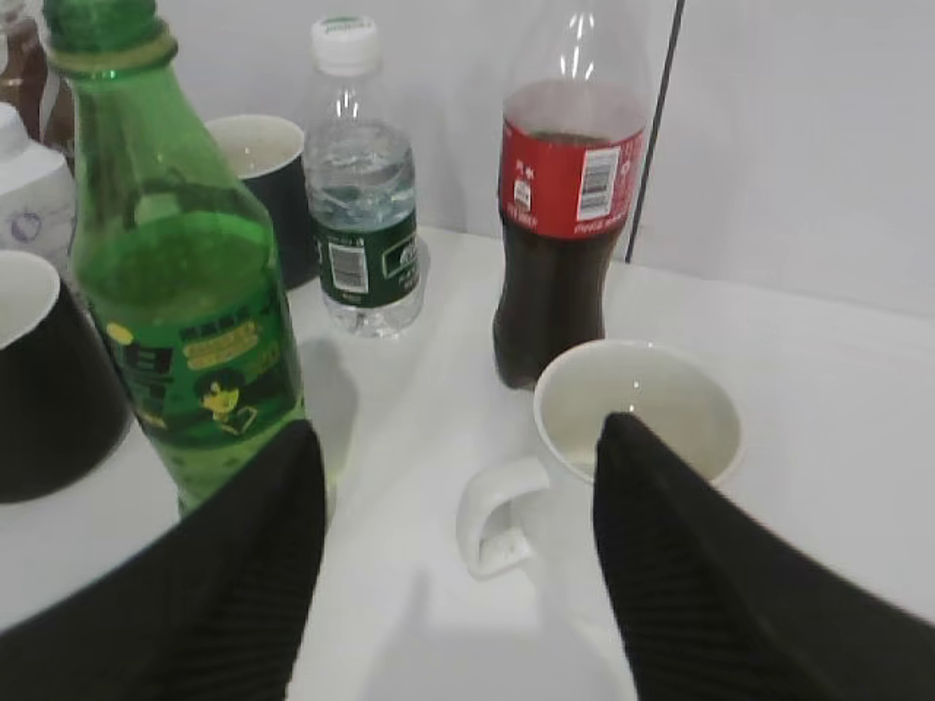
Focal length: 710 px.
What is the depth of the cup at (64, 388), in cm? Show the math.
True size ≈ 9.0 cm
Opposite edges: (64, 285), (64, 485)
Size in pixels = 485 - 285 = 200 px
Distance from the camera = focal length * true size / size in pixels = 710 * 9.0 / 200 = 31.9 cm
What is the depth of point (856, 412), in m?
0.363
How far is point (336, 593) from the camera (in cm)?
29.2
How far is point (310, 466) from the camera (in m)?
0.109
